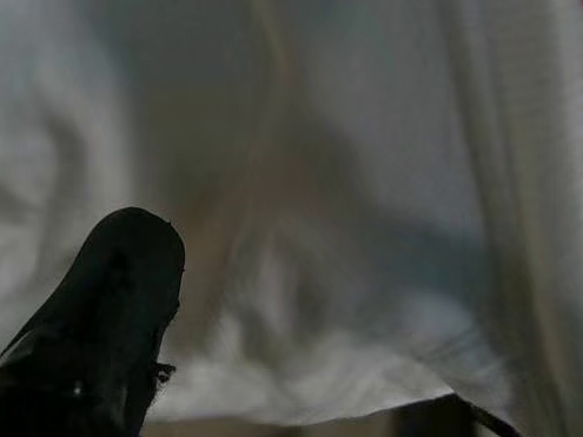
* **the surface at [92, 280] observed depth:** 7 cm
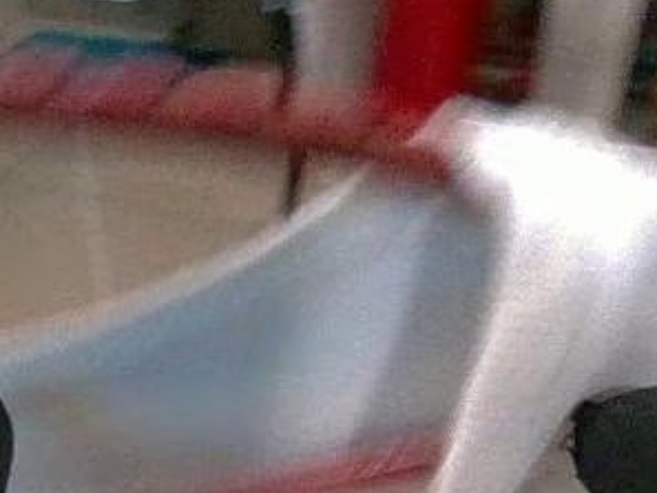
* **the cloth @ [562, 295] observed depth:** 10 cm
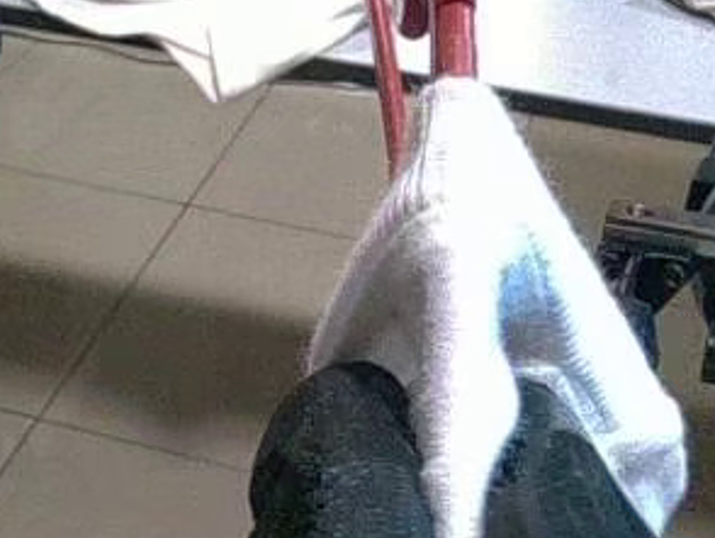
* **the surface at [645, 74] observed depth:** 70 cm
